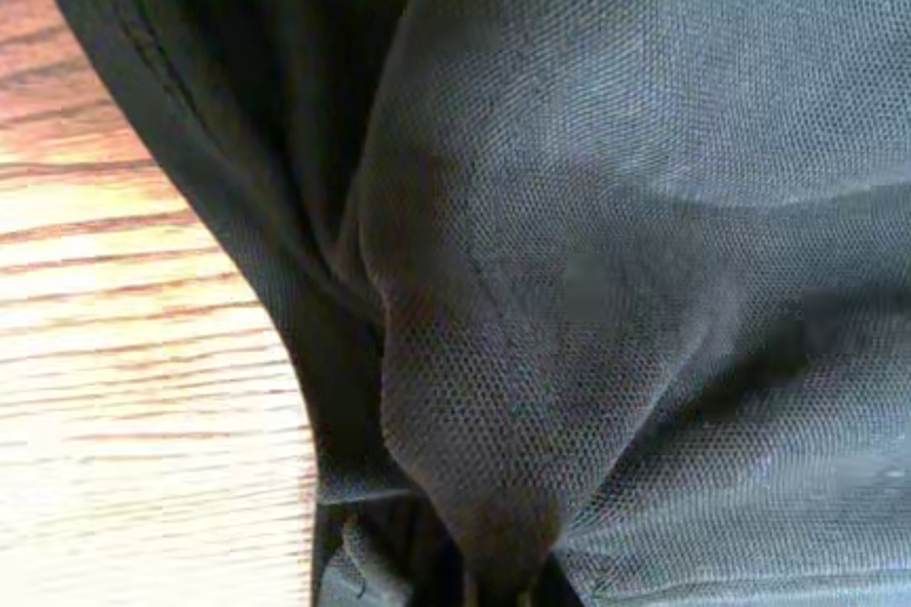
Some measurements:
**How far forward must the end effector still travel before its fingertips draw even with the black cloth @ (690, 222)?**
I'd say 41 mm.

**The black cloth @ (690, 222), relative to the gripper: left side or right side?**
I'm going with right.

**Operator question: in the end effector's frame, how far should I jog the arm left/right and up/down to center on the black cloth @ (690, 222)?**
Shift 33 mm to the right and 38 mm up.

